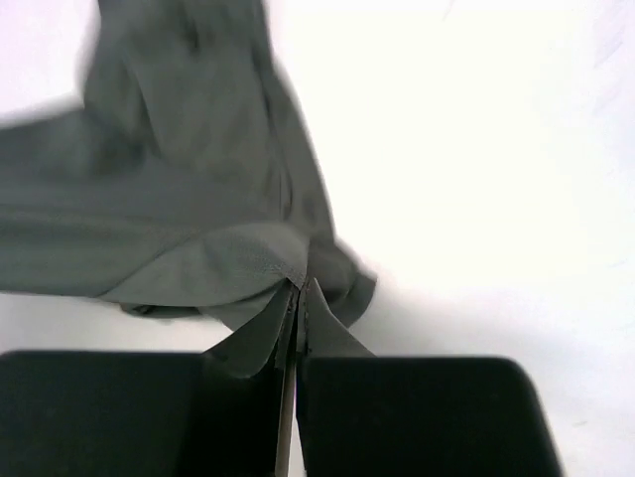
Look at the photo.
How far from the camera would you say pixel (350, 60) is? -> Approx. 29.9 cm.
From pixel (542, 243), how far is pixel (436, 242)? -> Approx. 7.4 cm.
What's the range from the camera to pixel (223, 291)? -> Approx. 25.5 cm.
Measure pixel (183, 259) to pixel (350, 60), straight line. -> Approx. 19.6 cm.
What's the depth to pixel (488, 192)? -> Approx. 28.2 cm.
